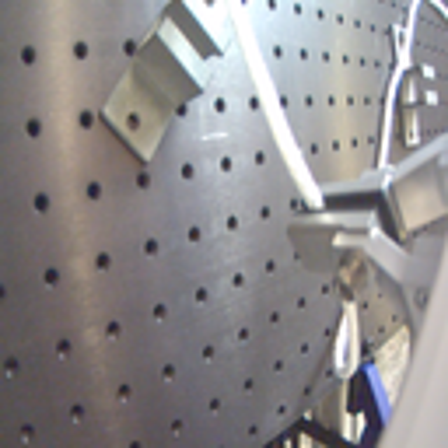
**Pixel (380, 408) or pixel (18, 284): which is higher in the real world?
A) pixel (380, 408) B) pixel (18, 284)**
A)

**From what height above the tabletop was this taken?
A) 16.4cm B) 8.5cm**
A)

